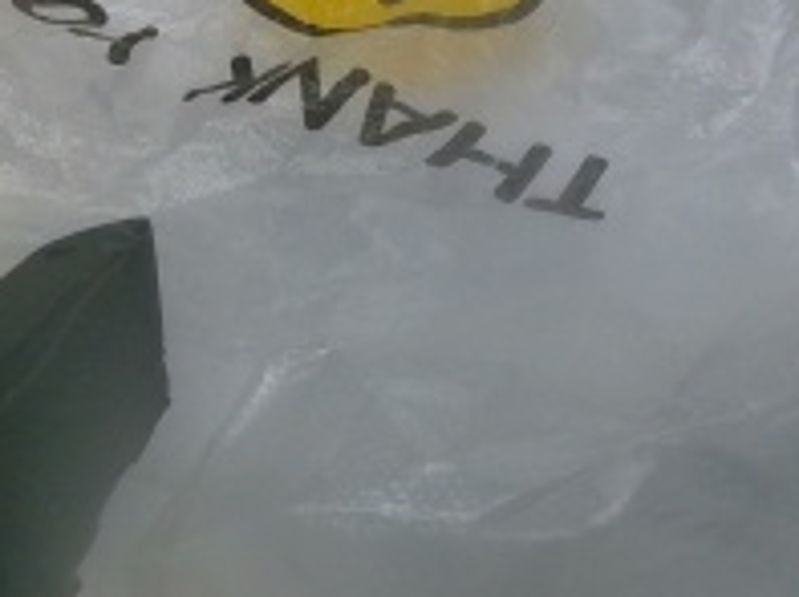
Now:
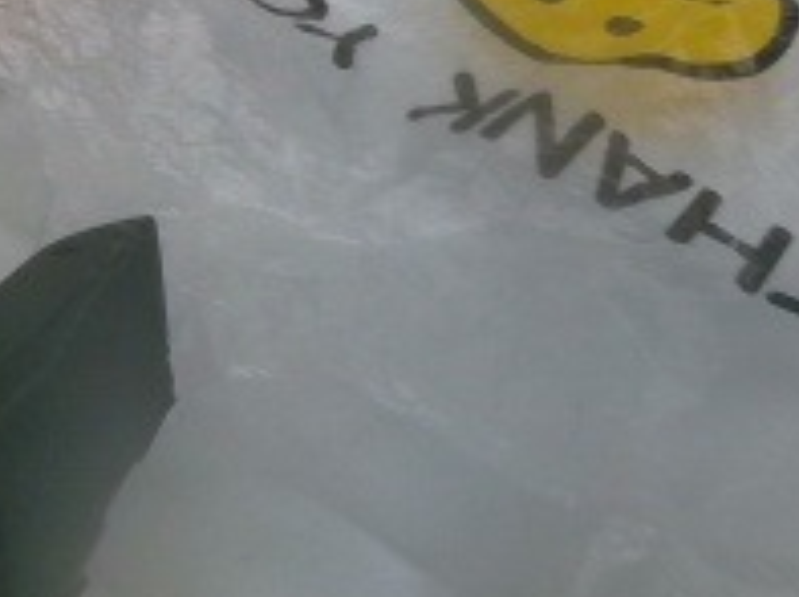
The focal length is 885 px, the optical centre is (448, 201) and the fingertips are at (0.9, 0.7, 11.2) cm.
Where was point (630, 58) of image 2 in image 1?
[395, 20]
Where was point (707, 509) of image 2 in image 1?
[473, 393]
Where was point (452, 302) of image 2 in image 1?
[216, 247]
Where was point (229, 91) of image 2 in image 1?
out of view
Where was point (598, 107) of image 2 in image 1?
[364, 65]
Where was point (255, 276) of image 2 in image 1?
[15, 249]
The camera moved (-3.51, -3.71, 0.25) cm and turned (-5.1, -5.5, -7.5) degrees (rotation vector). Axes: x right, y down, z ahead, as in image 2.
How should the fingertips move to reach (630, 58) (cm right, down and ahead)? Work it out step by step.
Match in image 1: (395, 20)
Lens distortion: small
With the camera's turn undone = (395, 20) rotated by (5.1, 5.5, 7.5) degrees = (509, -64)
Shift in y = -64 - 58 = -122 px
Pixels from centre = -64 - 201 = -265 px
Depth = (focal length * move down - pixels from centre * move ahead) / shift = (885 * (-3.71) - (-265) * 0.25) / (-122) = (-3283.35 - (-66.25)) / (-122) = -3217.1 / (-122) = 26.4 cm
Right of the camera = (x - centre x) * depth / focal length = (630 - 448) * 26.4 / 885 = 5.4 cm
Down from the camera = (y - centre y) * depth / focal length = (58 - 201) * 26.4 / 885 = -4.3 cm
Offset = (right, down, depth) - fingertips = (5.4, -4.3, 26.4) - (0.9, 0.7, 11.2) = (4.5, -5.0, 15.2) cm
Between the fingers? no
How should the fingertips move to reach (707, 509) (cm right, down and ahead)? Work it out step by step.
Match in image 1: (473, 393)
Lens distortion: small
With the camera's turn undone = (473, 393) rotated by (5.1, 5.5, 7.5) degrees = (537, 320)
Shift in y = 320 - 509 = -189 px
Pixels from centre = 320 - 201 = 119 px
Depth = (focal length * move down - pixels from centre * move ahead) / shift = (885 * (-3.71) - 119 * 0.25) / (-189) = (-3283.35 - 29.75) / (-189) = -3313.1 / (-189) = 17.5 cm
Right of the camera = (x - centre x) * depth / focal length = (707 - 448) * 17.5 / 885 = 5.1 cm
Down from the camera = (y - centre y) * depth / focal length = (509 - 201) * 17.5 / 885 = 6.1 cm
Offset = (right, down, depth) - fingertips = (5.1, 6.1, 17.5) - (0.9, 0.7, 11.2) = (4.2, 5.4, 6.3) cm
Between the fingers? no
